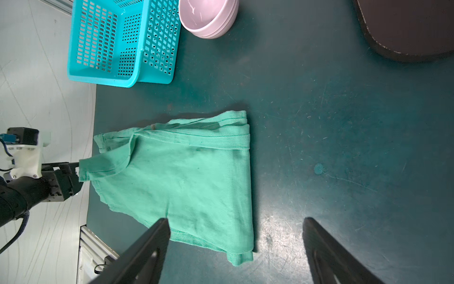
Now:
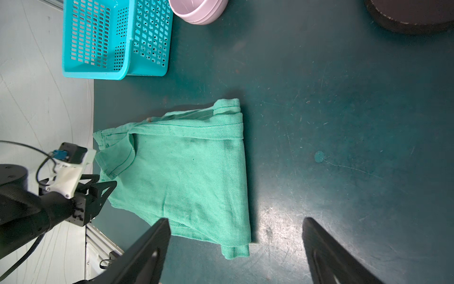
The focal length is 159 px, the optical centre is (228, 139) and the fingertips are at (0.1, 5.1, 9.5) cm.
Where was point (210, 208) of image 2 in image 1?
[217, 217]
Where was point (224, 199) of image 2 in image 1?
[233, 207]
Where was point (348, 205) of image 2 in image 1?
[345, 216]
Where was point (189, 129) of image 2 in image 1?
[197, 138]
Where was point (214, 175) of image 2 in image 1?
[222, 183]
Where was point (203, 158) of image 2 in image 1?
[210, 167]
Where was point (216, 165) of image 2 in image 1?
[225, 173]
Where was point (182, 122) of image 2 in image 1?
[190, 131]
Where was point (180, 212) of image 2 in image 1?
[185, 221]
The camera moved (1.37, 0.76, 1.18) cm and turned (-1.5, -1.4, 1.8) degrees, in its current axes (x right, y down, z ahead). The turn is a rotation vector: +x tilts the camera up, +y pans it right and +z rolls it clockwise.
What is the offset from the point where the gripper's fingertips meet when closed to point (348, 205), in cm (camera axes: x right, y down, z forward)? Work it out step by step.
Same point in image 1: (345, 216)
Lens distortion: small
With the camera's turn undone = (345, 216) rotated by (1.5, 1.4, -1.8) degrees = (352, 209)
Shift in x = 352 − 348 = 4 px, too small to triangulate
Depth by eye ≈ 20.3 cm
Right of the camera ≈ 15.3 cm
Down from the camera ≈ 7.9 cm
Offset = (right, down, depth) − fingertips = (15.3, 7.9, 20.3) − (0.1, 5.1, 9.5) = (15.2, 2.8, 10.8) cm
Between the fingers? no
